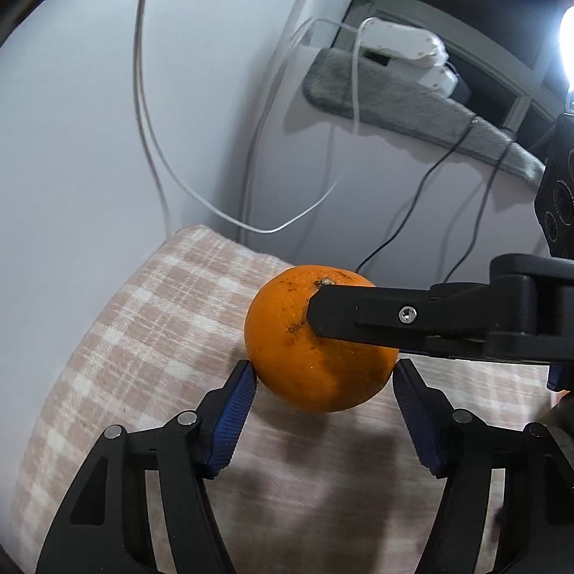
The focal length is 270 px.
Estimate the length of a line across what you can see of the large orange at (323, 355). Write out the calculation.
Physical span: about 6.5 cm
Endpoints: (290, 268), (344, 409)
Span in the image = sqrt((344 - 290)^2 + (409 - 268)^2) = 151 px
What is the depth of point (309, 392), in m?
0.10
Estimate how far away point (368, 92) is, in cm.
25.1
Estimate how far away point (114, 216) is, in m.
0.12
